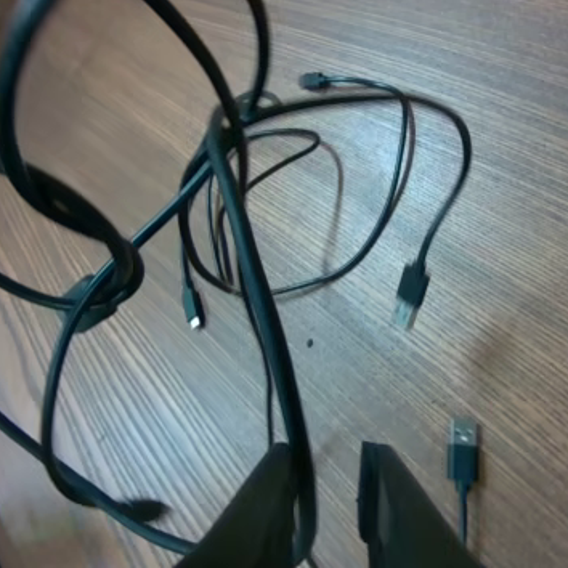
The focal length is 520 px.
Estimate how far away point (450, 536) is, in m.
0.062
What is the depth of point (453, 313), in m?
0.284
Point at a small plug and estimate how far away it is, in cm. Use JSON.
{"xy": [414, 279], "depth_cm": 30.0}
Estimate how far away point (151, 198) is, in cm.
43.7
